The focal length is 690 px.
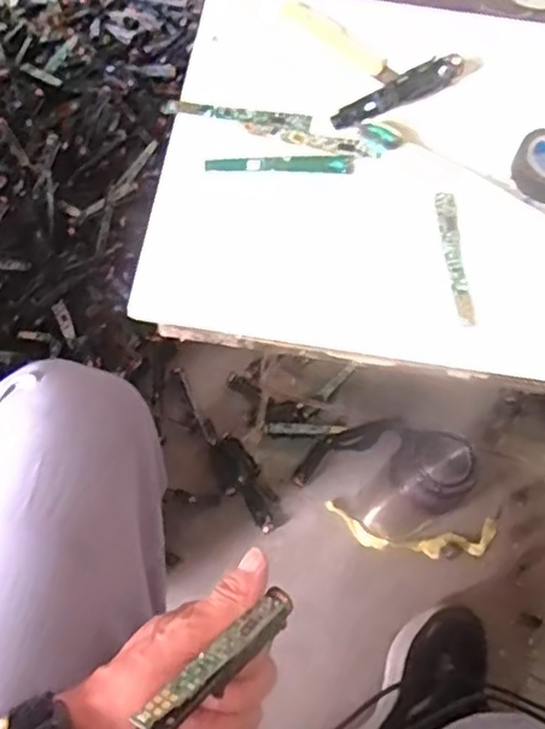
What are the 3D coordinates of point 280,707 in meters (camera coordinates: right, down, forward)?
(0.008, 0.369, 0.745)

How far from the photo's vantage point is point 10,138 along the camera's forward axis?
87.7cm

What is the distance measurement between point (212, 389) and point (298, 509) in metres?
0.184

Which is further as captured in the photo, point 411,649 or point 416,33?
point 411,649

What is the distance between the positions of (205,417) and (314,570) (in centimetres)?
22.7

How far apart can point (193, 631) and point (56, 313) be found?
0.574 metres

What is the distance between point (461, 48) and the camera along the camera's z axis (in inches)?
20.10

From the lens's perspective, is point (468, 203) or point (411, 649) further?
point (411, 649)

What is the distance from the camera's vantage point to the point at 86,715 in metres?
0.315

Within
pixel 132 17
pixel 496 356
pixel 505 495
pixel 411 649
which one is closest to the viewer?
pixel 496 356

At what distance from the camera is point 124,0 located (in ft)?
3.401

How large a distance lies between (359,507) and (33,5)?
864mm

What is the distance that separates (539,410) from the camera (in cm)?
86.0

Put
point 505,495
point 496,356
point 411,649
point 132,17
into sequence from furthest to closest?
1. point 132,17
2. point 505,495
3. point 411,649
4. point 496,356

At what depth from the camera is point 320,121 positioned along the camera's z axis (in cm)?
47.1

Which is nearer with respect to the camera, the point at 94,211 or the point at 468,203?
the point at 468,203

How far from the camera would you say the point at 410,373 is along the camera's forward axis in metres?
0.866

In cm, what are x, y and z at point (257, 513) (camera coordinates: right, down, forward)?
(-1.8, 17.6, 81.3)

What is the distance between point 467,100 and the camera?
1.611 feet

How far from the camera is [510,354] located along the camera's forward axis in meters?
0.420

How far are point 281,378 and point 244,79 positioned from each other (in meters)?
0.456

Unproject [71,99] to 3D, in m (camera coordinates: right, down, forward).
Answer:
(-0.280, -0.369, 0.943)

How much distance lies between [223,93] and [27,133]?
542 millimetres
